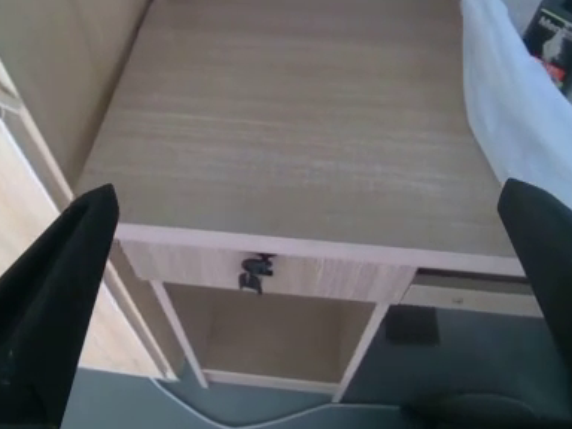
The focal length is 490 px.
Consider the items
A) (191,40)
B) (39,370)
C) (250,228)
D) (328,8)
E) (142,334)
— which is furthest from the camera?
(142,334)

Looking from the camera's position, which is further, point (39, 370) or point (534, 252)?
point (534, 252)

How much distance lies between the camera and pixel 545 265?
0.368 feet

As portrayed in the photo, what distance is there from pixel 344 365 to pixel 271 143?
53.1 cm

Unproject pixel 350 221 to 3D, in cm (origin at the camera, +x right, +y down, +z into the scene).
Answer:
(5.6, 0.7, 43.4)

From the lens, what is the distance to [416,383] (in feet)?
3.55

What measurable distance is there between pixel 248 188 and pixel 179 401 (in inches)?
29.36

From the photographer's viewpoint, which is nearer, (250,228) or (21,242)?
(250,228)

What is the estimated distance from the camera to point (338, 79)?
1.764 feet

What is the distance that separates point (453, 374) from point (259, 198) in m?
0.84

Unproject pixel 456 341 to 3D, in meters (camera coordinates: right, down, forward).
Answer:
(0.385, 0.290, 1.137)

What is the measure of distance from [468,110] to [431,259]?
0.16 m

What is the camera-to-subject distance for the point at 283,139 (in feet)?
1.59

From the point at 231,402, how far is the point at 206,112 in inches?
28.97

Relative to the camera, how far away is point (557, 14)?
45.7 cm

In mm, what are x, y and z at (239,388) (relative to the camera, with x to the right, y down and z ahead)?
(-102, 374, 1052)

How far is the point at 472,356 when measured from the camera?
1120mm

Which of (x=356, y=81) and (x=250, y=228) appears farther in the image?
(x=356, y=81)

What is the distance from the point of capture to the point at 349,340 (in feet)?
2.74

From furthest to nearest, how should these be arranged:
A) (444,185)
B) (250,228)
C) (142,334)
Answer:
(142,334) → (444,185) → (250,228)

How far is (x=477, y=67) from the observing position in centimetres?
46.2

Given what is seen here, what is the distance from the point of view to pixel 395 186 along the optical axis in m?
0.46
